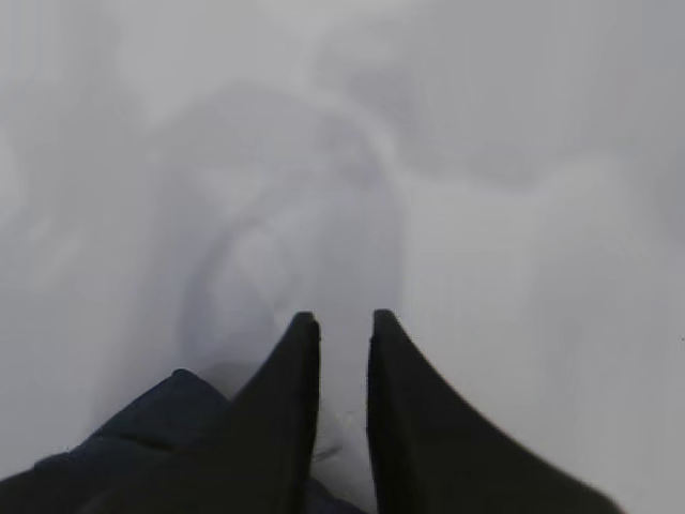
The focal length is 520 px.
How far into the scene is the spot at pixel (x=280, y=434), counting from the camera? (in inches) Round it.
Close to 3in.
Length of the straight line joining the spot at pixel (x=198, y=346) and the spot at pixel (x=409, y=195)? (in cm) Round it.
About 12cm.
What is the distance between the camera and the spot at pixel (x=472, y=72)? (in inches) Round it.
9in from the camera.
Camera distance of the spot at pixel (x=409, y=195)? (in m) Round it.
Roughly 0.22m from the viewpoint.
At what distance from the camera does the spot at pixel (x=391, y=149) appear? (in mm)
Estimated at 229mm.
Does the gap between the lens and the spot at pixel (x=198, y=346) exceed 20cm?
Yes
